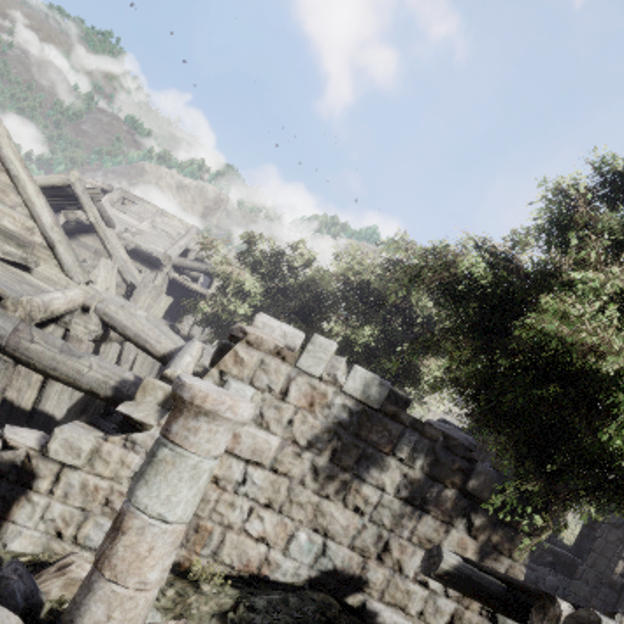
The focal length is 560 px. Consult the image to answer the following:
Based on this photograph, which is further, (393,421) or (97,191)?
(97,191)

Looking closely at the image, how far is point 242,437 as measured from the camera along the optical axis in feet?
20.9

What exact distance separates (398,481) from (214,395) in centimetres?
383

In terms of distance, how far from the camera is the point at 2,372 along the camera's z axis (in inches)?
309

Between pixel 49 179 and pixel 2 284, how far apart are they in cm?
1234

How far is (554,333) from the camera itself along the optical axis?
611 centimetres

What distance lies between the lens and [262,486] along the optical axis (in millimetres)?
6420

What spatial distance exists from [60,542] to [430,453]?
451cm

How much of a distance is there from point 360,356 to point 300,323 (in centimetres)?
280

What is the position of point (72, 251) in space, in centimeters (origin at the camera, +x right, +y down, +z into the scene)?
(-444, -105, 1044)

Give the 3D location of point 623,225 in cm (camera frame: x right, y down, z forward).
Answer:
(423, -109, 821)

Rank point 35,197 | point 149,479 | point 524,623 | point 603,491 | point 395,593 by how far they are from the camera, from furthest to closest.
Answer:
point 35,197, point 603,491, point 395,593, point 524,623, point 149,479

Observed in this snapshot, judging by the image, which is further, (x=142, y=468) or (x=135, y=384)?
(x=135, y=384)

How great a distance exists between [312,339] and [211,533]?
2.60 m

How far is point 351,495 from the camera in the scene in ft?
21.8

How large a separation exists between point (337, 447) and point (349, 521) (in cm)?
94

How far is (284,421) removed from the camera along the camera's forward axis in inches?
258

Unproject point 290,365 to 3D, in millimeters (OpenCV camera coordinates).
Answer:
(-270, 674, 6622)

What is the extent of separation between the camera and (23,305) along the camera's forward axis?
26.8ft

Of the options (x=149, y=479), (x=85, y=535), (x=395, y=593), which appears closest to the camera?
(x=149, y=479)

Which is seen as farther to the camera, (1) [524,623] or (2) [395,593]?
(2) [395,593]

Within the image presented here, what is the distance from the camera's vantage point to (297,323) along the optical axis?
21895 millimetres

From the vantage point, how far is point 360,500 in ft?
21.9
